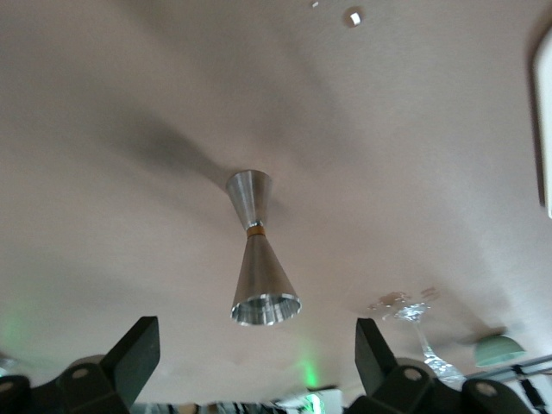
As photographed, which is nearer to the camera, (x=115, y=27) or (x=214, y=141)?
(x=115, y=27)

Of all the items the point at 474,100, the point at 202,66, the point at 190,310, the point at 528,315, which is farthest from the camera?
the point at 528,315

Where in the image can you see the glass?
(414, 315)

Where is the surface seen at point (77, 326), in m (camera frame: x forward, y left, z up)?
(0.448, 0.272, -0.156)

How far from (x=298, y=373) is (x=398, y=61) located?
86.1 cm

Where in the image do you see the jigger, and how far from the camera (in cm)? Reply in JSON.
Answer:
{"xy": [258, 268], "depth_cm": 22.2}

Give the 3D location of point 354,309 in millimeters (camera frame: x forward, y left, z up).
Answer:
(577, -132, -170)

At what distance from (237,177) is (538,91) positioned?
0.812 feet

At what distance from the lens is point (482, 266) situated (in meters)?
0.527

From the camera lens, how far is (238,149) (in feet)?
0.849

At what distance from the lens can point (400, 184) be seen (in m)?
0.326

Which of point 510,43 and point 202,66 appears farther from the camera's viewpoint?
point 510,43

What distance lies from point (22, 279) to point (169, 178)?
0.697 feet

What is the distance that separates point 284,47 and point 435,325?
0.742 m

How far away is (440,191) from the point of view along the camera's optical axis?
347 millimetres

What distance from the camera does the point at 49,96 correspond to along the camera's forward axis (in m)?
0.200

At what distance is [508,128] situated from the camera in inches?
11.40

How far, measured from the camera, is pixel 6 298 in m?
0.365

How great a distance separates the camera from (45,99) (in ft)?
0.662
